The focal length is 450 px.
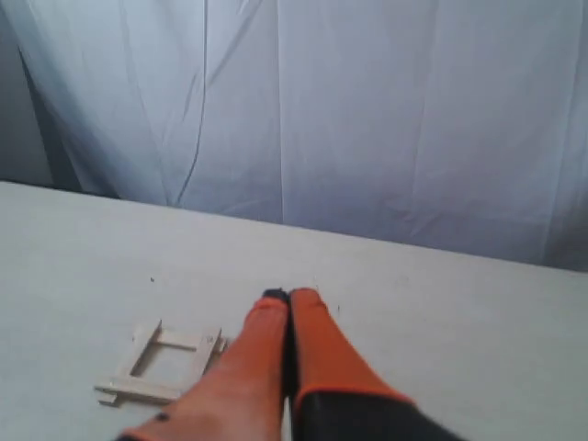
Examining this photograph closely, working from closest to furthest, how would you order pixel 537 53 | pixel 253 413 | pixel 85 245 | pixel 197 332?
pixel 253 413 < pixel 197 332 < pixel 537 53 < pixel 85 245

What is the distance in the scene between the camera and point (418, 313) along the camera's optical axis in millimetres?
594

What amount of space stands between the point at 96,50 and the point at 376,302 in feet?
2.260

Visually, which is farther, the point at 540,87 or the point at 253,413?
the point at 540,87

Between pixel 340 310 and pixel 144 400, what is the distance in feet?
0.841

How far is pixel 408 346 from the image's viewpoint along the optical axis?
544 mm

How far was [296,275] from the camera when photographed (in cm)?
66.1

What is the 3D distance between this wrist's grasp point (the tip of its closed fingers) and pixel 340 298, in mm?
513

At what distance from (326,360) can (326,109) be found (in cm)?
72.1

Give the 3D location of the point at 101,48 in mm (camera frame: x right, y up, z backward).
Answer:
(-358, 287, -855)

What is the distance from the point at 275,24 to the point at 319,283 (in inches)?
16.41

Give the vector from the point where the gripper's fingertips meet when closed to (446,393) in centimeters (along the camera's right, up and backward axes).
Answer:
(16.5, -17.3, -36.7)

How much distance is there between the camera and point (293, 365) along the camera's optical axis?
10.1cm

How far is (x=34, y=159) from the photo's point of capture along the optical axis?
1.042 metres

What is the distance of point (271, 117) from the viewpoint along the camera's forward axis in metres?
0.817

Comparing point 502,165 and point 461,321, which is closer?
point 461,321

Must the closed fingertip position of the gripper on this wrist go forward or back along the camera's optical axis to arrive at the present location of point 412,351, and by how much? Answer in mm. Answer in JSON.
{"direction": "forward", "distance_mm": 418}

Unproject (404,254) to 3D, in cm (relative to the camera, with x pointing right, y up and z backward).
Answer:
(17.6, -8.2, -71.3)

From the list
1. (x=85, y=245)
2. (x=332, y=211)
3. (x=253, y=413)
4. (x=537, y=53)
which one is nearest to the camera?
(x=253, y=413)

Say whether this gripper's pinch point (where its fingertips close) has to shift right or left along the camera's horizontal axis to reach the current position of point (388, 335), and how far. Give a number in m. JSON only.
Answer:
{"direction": "right", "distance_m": 0.118}

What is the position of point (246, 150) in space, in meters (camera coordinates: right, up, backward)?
(-0.089, 0.099, -0.869)

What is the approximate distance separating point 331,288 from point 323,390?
573 mm

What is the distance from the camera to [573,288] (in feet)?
2.121

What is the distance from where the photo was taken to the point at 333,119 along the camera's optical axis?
30.79 inches

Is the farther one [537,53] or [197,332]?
[537,53]

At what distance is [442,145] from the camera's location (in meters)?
0.746

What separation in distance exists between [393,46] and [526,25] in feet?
0.591
